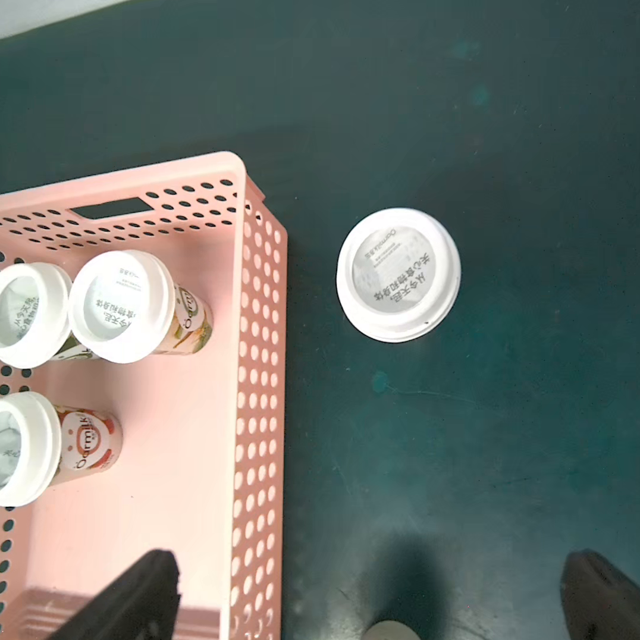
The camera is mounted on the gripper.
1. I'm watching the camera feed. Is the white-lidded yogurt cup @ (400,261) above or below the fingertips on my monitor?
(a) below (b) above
(b)
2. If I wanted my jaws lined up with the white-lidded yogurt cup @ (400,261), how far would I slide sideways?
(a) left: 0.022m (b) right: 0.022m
(b)
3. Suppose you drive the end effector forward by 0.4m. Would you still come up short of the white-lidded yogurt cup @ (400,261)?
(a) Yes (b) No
(b)
